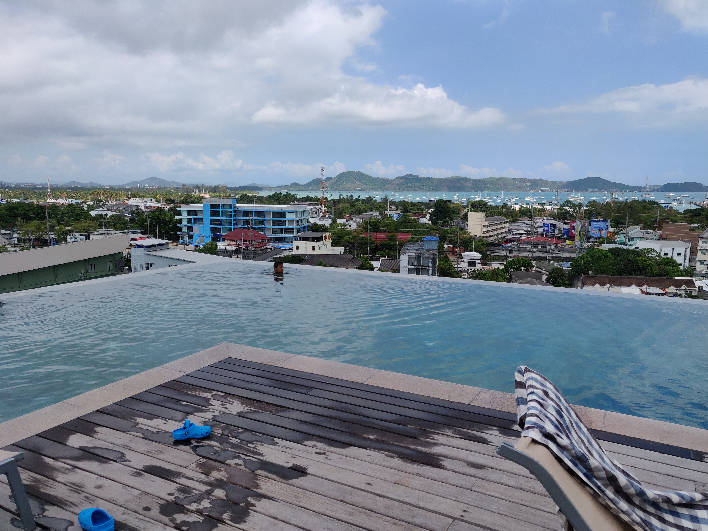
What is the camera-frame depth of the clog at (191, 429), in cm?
304.2
